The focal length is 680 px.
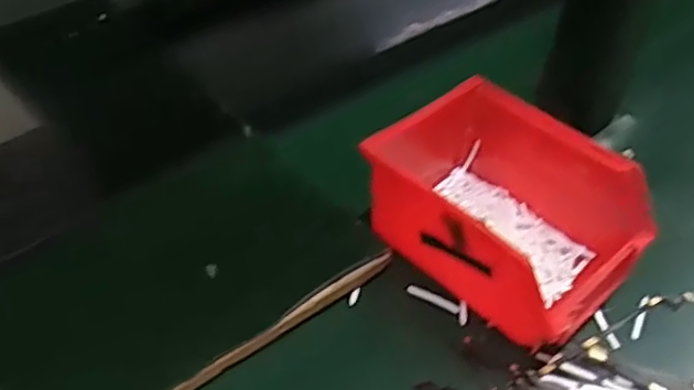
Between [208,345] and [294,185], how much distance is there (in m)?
0.112

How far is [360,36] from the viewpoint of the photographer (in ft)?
2.906

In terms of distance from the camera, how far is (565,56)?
0.466 metres

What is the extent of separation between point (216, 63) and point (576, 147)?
612 mm

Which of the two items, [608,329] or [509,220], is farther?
[509,220]

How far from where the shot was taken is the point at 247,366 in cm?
35.5

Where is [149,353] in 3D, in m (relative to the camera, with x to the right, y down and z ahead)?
(-0.118, 0.095, 0.409)

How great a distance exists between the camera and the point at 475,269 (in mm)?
368

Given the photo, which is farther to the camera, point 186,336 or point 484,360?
point 186,336

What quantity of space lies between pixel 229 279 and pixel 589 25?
0.927ft

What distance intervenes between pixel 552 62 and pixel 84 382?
0.367 meters

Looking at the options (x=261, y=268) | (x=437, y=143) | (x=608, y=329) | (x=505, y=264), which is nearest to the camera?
(x=505, y=264)

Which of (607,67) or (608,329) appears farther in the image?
(607,67)

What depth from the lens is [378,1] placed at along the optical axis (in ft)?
2.862

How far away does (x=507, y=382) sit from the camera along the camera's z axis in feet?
1.167

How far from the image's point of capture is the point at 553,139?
1.334 ft

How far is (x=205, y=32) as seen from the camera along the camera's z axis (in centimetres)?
89.5

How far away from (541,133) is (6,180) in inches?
12.43

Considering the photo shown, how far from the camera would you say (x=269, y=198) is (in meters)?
0.439

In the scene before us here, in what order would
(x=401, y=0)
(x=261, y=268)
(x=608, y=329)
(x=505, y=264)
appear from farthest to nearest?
(x=401, y=0) > (x=261, y=268) > (x=608, y=329) > (x=505, y=264)

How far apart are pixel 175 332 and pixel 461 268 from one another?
0.177 meters

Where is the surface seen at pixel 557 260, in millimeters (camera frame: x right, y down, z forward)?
(128, 40, 414)

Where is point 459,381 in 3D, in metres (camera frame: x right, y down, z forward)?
(0.059, 0.097, 0.355)
